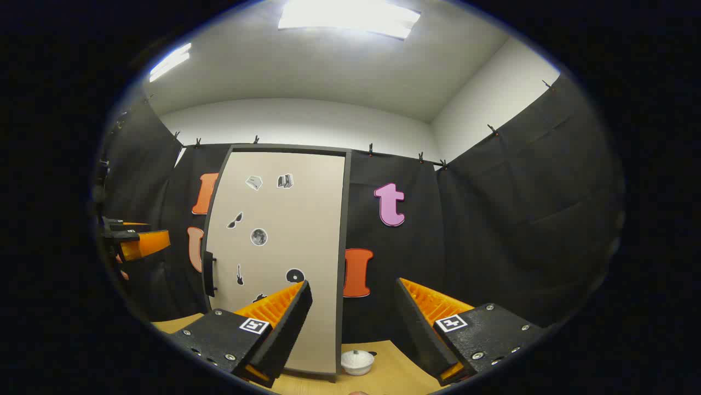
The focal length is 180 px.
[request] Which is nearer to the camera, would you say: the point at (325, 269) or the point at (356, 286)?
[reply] Of the point at (325, 269) and the point at (356, 286), nearest the camera position is the point at (325, 269).
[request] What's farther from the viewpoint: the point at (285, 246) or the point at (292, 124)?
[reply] From the camera's viewpoint, the farther of the point at (285, 246) and the point at (292, 124) is the point at (292, 124).
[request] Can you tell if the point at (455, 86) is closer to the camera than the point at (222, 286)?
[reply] no
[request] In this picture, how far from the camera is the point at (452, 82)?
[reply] The point at (452, 82) is at a depth of 136.2 cm.
